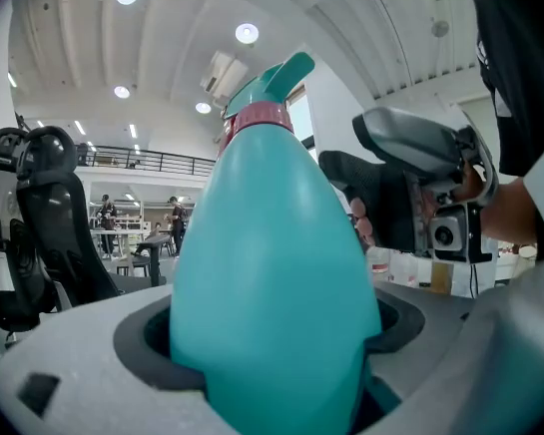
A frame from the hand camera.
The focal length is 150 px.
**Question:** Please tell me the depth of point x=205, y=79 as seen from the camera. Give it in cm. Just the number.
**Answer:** 315

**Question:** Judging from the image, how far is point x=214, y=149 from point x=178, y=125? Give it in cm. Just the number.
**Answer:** 175

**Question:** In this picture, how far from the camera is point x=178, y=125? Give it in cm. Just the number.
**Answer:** 467

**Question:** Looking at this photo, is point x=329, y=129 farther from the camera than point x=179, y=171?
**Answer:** no

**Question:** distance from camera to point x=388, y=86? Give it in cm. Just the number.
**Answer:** 141

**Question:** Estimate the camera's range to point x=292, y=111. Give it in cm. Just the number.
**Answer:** 380

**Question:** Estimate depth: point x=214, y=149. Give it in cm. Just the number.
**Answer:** 584

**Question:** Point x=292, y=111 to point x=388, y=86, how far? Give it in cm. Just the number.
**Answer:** 290

